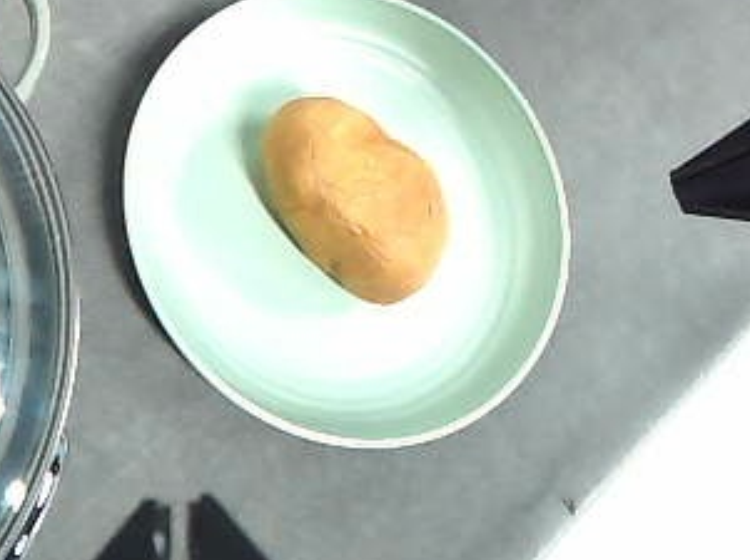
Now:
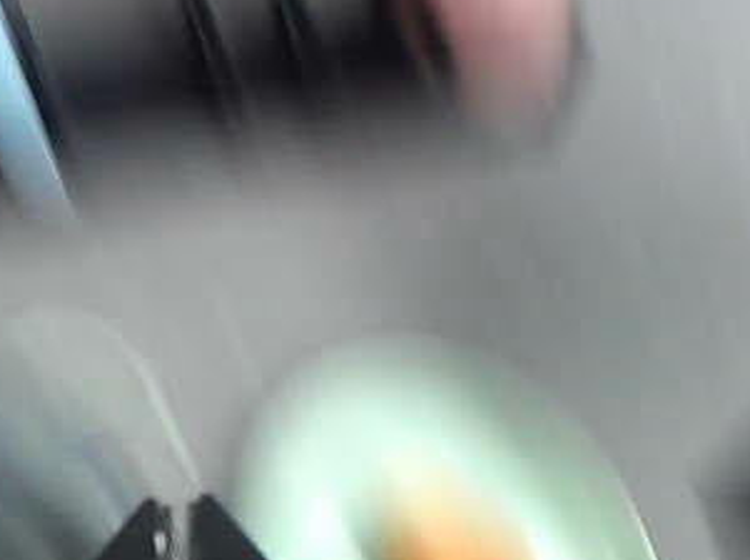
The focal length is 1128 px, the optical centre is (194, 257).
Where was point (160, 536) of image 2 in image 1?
on the gripper
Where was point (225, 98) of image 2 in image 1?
out of view
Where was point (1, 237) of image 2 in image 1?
out of view
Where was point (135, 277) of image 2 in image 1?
out of view
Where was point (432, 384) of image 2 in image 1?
out of view
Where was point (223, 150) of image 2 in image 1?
out of view
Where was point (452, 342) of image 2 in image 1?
out of view
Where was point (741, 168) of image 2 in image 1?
out of view
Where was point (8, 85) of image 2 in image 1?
out of view
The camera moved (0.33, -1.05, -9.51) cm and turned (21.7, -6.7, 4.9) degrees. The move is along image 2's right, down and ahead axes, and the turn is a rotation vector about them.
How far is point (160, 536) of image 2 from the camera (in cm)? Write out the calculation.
Match in image 1: it moves with the camera, so can't triangulate
Depth by eye ~ 11.4 cm
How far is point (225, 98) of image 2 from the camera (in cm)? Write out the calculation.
Match in image 1: out of view, so can't triangulate
Depth by eye ~ 71.9 cm
